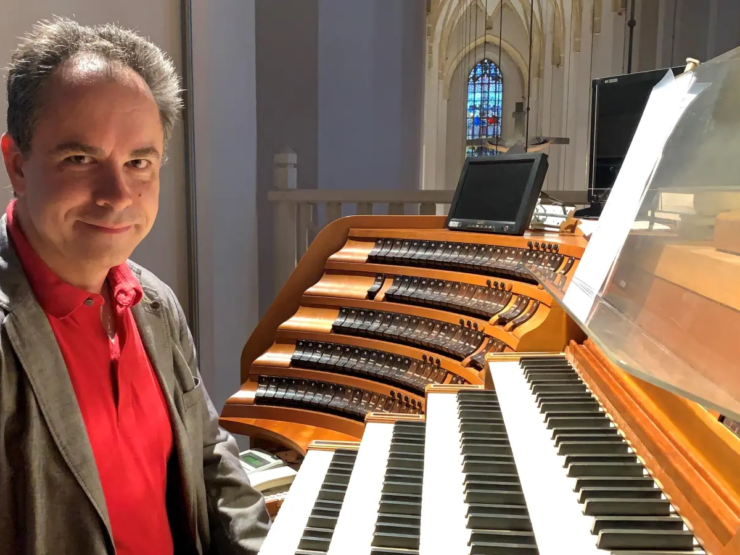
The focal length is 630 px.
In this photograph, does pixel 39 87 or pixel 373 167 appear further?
pixel 373 167

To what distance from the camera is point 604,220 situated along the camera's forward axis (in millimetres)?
1574

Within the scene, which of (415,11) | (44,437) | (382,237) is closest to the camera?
(44,437)

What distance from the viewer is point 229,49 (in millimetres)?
3525

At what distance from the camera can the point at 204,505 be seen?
4.88 ft

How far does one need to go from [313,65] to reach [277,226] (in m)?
1.63

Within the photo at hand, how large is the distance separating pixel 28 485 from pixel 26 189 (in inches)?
20.9

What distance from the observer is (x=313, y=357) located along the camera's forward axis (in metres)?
2.67

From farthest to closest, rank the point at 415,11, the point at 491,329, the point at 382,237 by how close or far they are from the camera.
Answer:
1. the point at 415,11
2. the point at 382,237
3. the point at 491,329

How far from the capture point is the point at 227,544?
4.93ft

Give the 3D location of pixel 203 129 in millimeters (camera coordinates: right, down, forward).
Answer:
(-881, -786, 3332)

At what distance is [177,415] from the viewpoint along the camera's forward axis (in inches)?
55.1

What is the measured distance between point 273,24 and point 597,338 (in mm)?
4511

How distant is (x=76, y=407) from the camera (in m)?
1.15

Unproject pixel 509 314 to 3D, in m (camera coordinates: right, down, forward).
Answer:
(0.47, 0.13, 2.14)

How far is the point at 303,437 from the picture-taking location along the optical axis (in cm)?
243

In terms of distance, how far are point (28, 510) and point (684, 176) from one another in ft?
4.49

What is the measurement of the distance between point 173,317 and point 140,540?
508 millimetres

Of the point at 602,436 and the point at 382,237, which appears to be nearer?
the point at 602,436

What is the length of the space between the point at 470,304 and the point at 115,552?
59.9 inches

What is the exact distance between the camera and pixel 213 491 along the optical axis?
5.12ft

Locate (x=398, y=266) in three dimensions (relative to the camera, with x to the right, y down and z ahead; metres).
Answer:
(0.12, -0.05, 2.75)

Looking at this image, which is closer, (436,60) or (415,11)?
(415,11)
